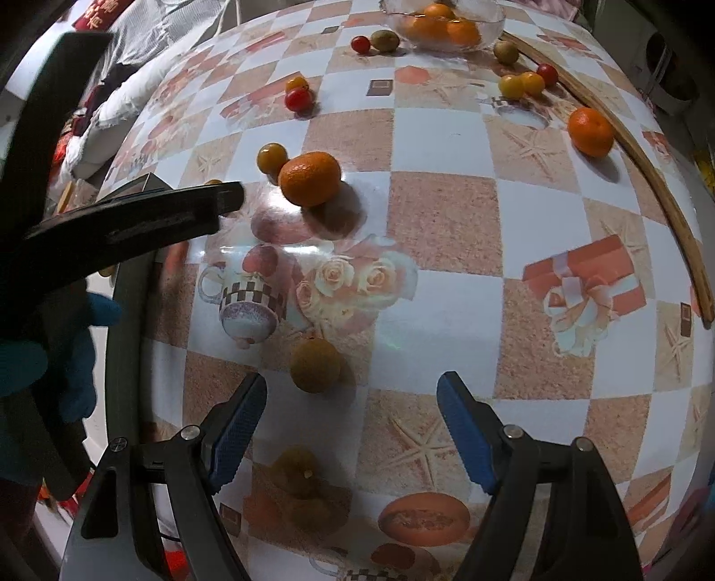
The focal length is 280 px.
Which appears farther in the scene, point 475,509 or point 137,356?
point 137,356

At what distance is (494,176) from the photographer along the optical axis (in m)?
0.14

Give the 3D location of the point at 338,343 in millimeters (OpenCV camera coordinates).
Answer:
(-6, 20, 146)

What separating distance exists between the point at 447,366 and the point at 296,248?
0.11 meters

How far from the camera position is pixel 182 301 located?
0.586 ft

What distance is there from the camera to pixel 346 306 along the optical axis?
148 mm

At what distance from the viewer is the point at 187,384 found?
16.7 centimetres

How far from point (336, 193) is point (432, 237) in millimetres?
65

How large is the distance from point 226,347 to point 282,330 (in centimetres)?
4.3

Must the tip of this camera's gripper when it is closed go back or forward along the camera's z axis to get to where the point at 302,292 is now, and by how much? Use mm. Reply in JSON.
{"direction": "forward", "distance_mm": 26}

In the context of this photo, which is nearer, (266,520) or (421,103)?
(266,520)

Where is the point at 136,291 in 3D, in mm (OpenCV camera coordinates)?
(-177, -12, 177)

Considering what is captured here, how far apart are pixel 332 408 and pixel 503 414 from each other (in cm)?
9.2

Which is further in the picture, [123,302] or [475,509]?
[123,302]

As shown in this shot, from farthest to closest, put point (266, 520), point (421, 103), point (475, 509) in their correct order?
point (421, 103)
point (266, 520)
point (475, 509)

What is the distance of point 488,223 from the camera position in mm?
136

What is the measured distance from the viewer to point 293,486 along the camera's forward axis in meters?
0.12

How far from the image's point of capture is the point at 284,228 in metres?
0.17

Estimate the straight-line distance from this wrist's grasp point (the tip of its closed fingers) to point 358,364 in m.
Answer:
0.01

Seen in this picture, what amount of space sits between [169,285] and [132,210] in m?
0.14

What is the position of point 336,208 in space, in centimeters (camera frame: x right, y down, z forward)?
(-0.9, -5.8, 15.9)

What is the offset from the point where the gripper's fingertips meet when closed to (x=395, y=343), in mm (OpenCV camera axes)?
(22, -17, 9)

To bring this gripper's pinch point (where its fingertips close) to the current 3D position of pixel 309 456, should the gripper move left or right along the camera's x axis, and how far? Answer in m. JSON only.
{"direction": "left", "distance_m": 0.023}

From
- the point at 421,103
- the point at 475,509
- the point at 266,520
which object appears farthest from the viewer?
the point at 421,103

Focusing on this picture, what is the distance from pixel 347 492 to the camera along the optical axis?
5.11 inches

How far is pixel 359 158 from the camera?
16.2 centimetres

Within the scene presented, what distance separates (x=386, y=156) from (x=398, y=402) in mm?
148
